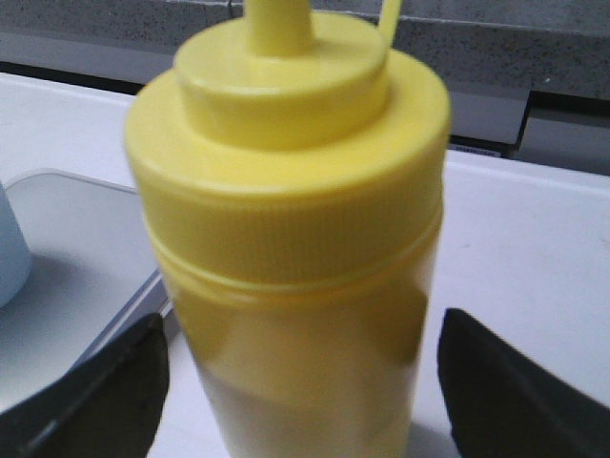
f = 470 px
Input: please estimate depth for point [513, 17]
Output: around 296 millimeters
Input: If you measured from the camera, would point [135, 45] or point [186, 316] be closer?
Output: point [186, 316]
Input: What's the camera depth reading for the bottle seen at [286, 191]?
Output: around 67 millimeters
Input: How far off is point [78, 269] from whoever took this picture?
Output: around 237 millimeters
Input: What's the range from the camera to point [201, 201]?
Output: around 70 millimeters
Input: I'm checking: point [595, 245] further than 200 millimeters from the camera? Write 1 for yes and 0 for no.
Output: 1
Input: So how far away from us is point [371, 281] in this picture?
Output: around 81 millimeters
